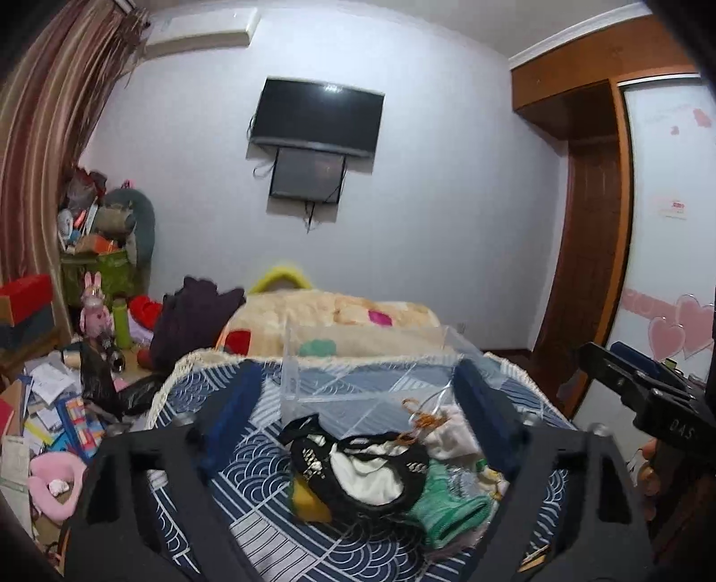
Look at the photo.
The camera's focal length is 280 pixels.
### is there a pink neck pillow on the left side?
yes, there's a pink u-shaped pillow on the left.

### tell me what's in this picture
a cluttered bedroom with a clear plastic bin and a small pile of fabric items on a blue and white patterned cloth, with a dark screen up on the wall behind.

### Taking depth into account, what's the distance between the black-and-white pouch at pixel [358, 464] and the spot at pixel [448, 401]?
11 cm.

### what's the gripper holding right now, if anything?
it isn't holding anything, its jaws are wide open.

